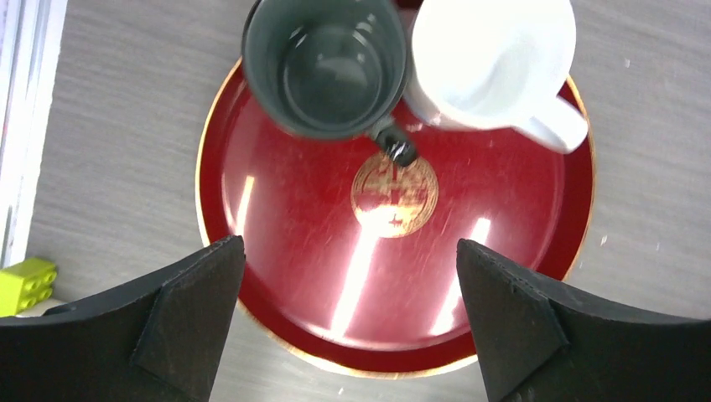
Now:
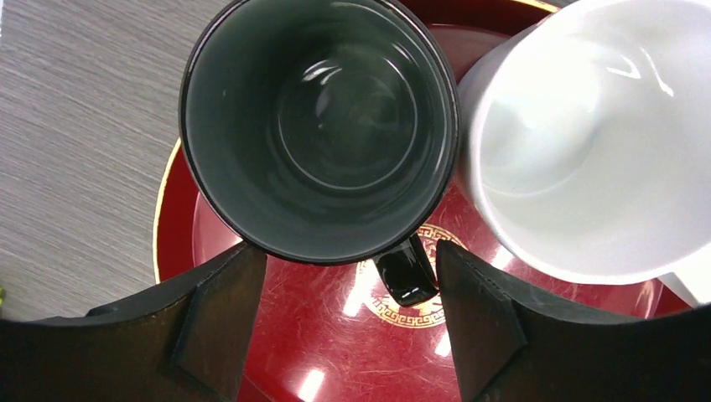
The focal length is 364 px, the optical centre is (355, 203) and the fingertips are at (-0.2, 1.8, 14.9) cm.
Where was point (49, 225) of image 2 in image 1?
[99, 201]
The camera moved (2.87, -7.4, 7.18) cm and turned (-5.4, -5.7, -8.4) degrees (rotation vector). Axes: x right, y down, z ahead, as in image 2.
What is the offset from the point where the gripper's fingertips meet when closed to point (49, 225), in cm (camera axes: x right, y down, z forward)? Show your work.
Match in image 1: (99, 201)
Lens distortion: small
Corrected for the turn = (99, 201) rotated by (5.4, 5.7, 8.4) degrees = (153, 135)
Disparity in x = 153 - 49 = 104 px
Pixels from centre = 153 - 355 = -202 px
Depth = (focal length * move right - pixels from centre * move ahead) / disparity = (364 * 2.87 - (-202) * 7.18) / 104 = (1044.68 - (-1450.36)) / 104 = 2495.04 / 104 = 24.0 cm
Right of the camera: about -20.5 cm
Down from the camera: about 1.5 cm
From the fingertips = (right, down, depth) - fingertips = (-20.5, 1.5, 24.0) - (-0.2, 1.8, 14.9) = (-20.3, -0.3, 9.1) cm
Between the fingers? no
